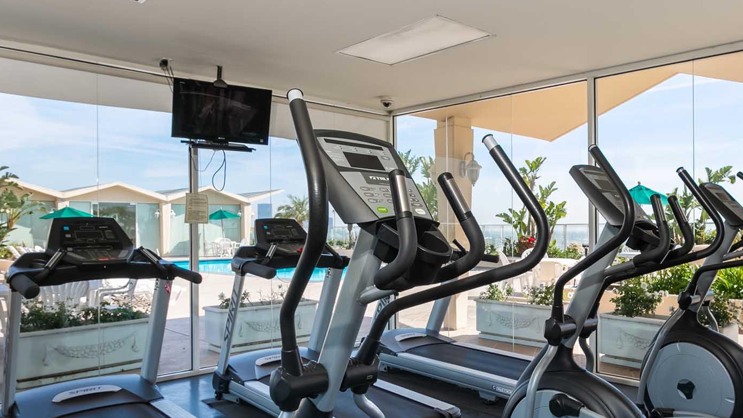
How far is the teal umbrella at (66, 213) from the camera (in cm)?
434.8
